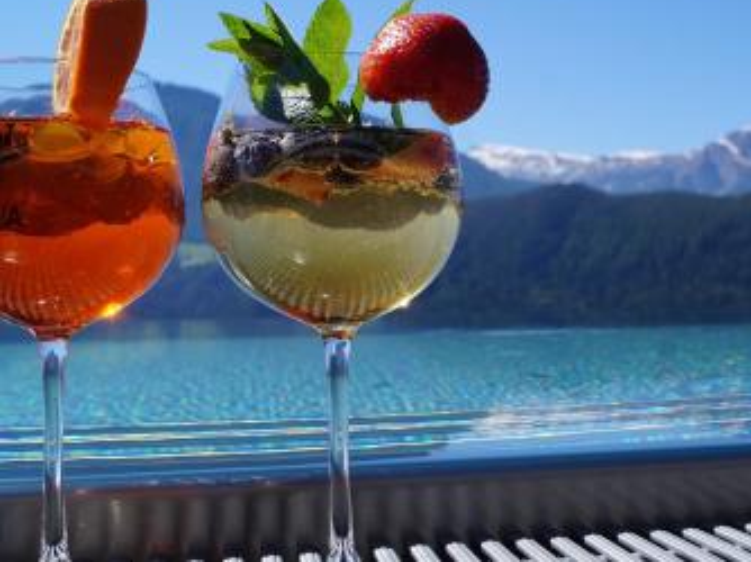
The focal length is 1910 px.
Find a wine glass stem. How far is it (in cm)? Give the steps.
Pixel: (52, 450)
Opposite edges: (52, 340), (55, 560)
Span in pixels = √((55 − 52)² + (560 − 340)²) = 220 px
Real span ≈ 8.1 cm
Depth = focal length × real span / span in pixels = 1910 × 8.1 / 220 = 70.3 cm
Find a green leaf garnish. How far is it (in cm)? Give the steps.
Pixel: (302, 66)
Opposite edges: (210, 43), (399, 109)
Span in pixels = √((399 − 210)² + (109 − 43)²) = 200 px
Real span ≈ 7.8 cm
Depth = focal length × real span / span in pixels = 1910 × 7.8 / 200 = 74.5 cm
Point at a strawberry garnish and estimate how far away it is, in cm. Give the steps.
Pixel: (428, 66)
Opposite edges: (367, 50), (486, 82)
Span in pixels = √((486 − 367)² + (82 − 50)²) = 123 px
Real span ≈ 4.8 cm
Depth = focal length × real span / span in pixels = 1910 × 4.8 / 123 = 74.5 cm
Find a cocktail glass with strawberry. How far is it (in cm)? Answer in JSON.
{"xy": [338, 183], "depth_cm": 73.6}
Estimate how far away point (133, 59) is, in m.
0.744
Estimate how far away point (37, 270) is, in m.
0.736
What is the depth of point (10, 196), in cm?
72.6
